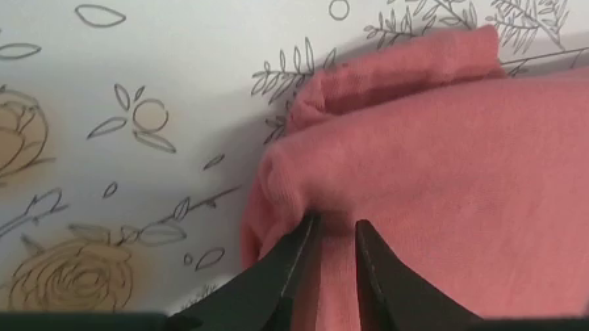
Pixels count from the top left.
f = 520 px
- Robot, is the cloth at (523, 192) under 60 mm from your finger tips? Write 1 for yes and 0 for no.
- 0
